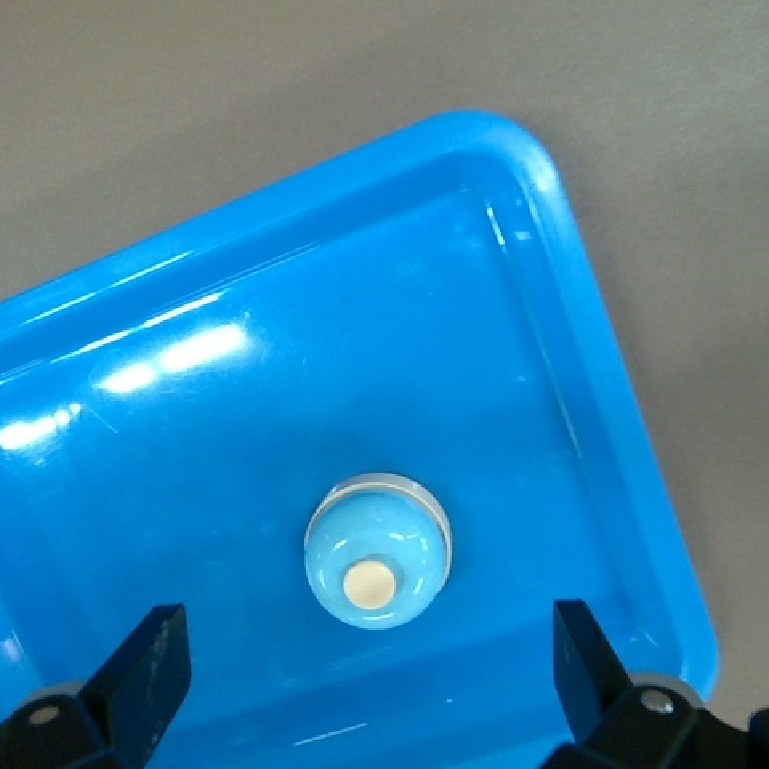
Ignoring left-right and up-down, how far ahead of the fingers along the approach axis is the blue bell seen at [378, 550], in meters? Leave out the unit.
0.077

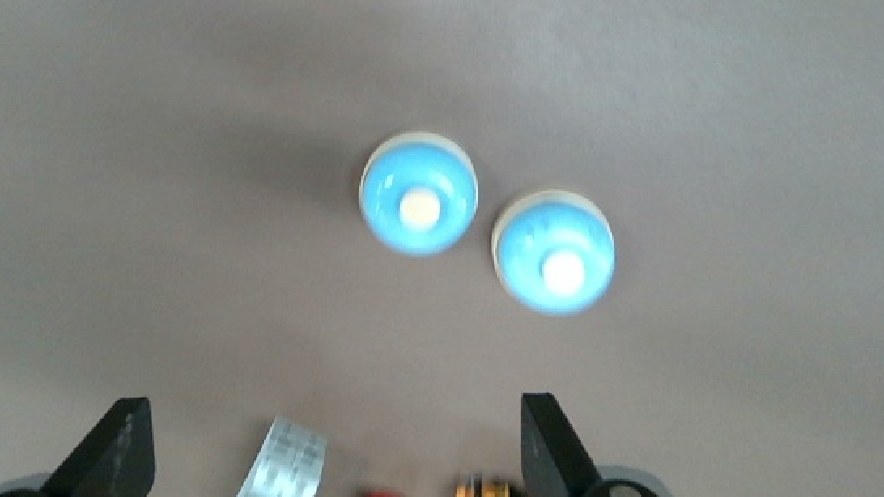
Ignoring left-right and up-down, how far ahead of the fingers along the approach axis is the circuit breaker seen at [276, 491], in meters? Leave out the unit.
0.168

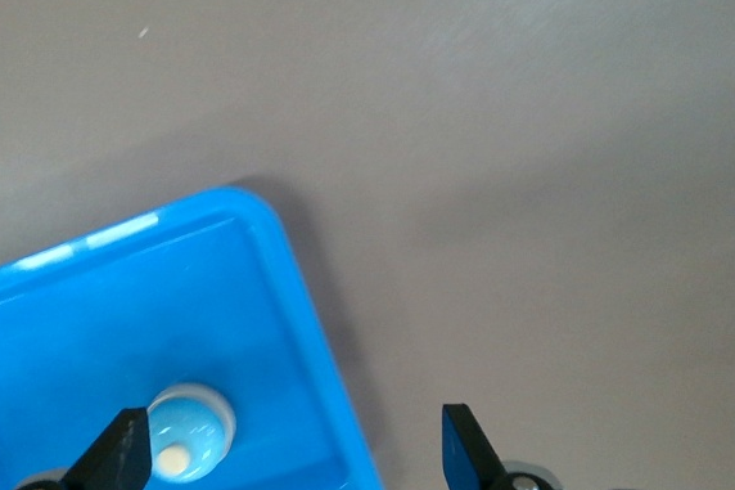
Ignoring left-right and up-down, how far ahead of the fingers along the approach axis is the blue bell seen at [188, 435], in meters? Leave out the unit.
0.151

